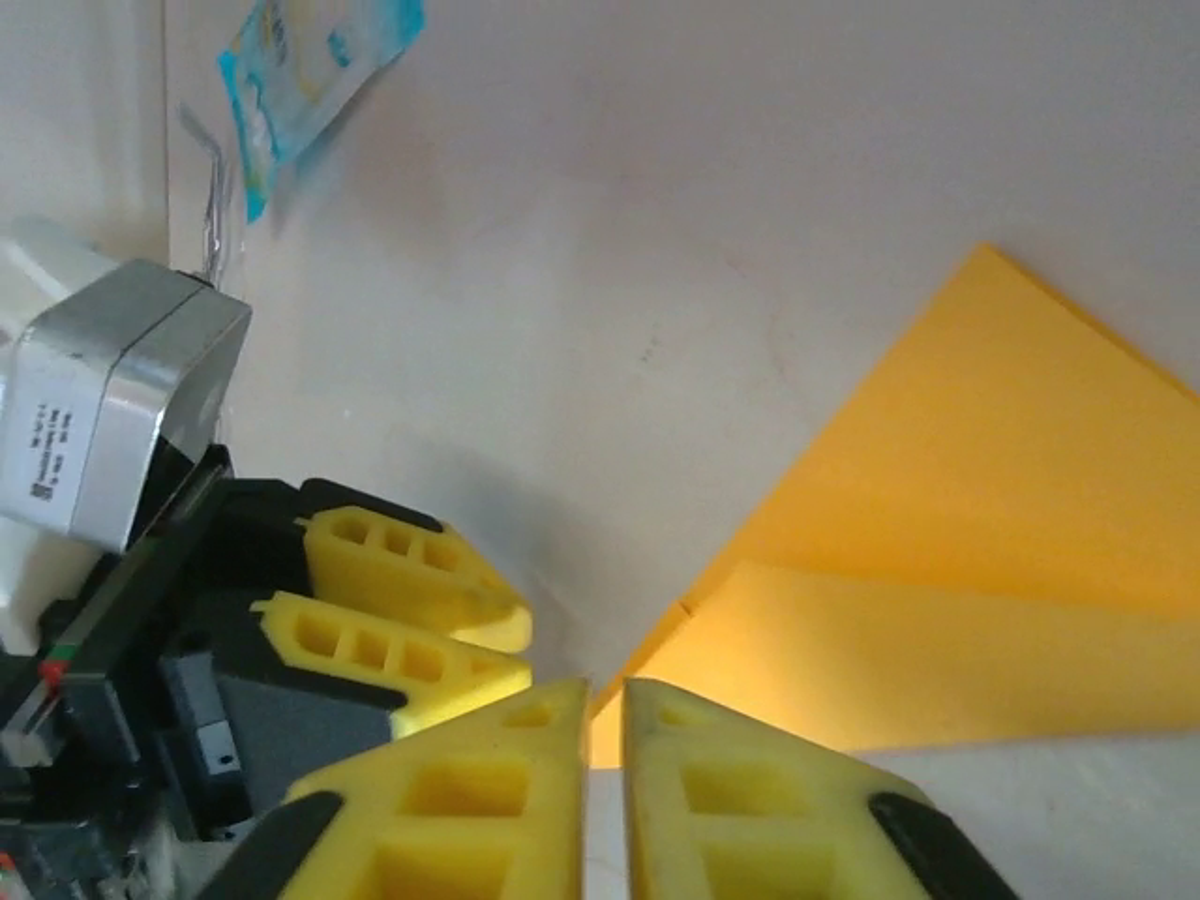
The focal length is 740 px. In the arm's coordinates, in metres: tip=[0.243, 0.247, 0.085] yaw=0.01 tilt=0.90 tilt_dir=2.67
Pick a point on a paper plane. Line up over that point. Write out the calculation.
Paper plane: at (975, 525)
Going straight down, the gripper lands at: (896, 600)
Offset right in the picture ≈ 0.015 m
Offset up in the picture ≈ 0.018 m
Picture right, in the arm's axes = (cos(yaw), sin(yaw)) = (cos(0.01), sin(0.01)) = (1.000, 0.010)
Picture up, in the arm's axes = (-sin(yaw), cos(yaw)) = (-0.010, 1.000)
Move = offset right × picture right + offset up × picture up = 0.015 × (1.000, 0.010) + 0.018 × (-0.010, 1.000) = (0.015, 0.018) m
Goal = tip + move = (0.243, 0.247) + (0.015, 0.018) = (0.258, 0.265) m
Length of the move = √(0.015² + 0.018²) = 0.023 m
Already lined up (within 0.02 m)? 0.023 ≥ 0.02, so no
